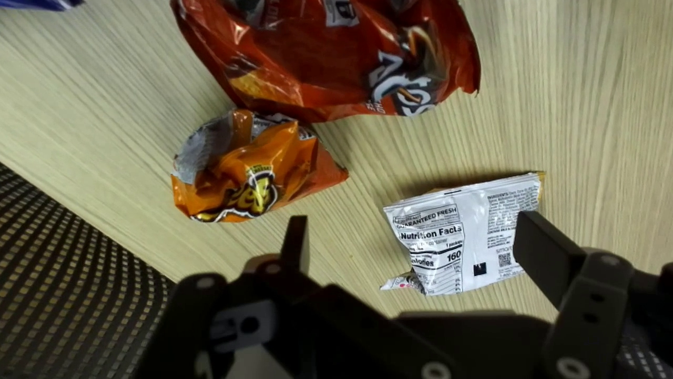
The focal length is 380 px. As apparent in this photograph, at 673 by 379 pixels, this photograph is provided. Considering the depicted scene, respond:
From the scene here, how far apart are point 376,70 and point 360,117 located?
0.342ft

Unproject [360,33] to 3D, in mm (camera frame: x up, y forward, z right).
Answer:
(70, 177, 9)

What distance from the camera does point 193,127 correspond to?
0.850ft

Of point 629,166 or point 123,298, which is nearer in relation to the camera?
point 629,166

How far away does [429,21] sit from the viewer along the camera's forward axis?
0.14m

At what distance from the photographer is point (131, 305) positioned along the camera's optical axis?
0.56 metres

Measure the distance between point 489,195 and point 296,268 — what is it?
202mm

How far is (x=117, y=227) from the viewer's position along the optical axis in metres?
0.34

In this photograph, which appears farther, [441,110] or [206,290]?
[441,110]

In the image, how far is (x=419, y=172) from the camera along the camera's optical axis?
0.943 ft

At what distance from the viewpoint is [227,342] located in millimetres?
101

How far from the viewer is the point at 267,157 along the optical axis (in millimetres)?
190

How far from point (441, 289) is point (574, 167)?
0.13m

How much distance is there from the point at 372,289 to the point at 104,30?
12.66 inches

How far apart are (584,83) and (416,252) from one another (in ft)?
0.50

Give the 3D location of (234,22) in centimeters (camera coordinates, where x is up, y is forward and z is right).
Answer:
(6.5, 15.3, -4.2)

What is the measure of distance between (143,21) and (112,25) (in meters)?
0.02

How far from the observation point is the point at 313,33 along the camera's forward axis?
0.18 m

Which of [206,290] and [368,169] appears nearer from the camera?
[206,290]

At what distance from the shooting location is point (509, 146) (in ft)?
0.88

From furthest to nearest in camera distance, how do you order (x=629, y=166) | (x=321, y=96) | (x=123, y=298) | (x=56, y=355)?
1. (x=123, y=298)
2. (x=56, y=355)
3. (x=629, y=166)
4. (x=321, y=96)

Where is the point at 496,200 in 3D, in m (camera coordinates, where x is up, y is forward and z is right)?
(-0.011, 0.277, 0.113)

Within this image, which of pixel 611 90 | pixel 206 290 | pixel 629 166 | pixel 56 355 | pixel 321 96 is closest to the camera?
pixel 206 290
